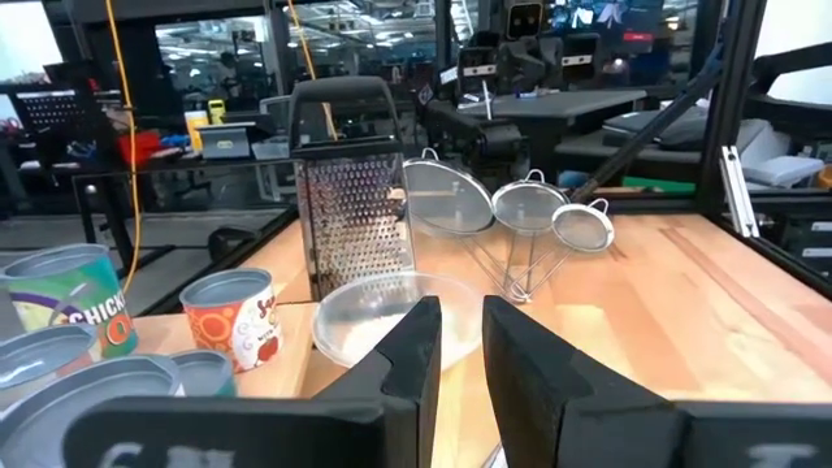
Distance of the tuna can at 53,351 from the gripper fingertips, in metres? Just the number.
0.28

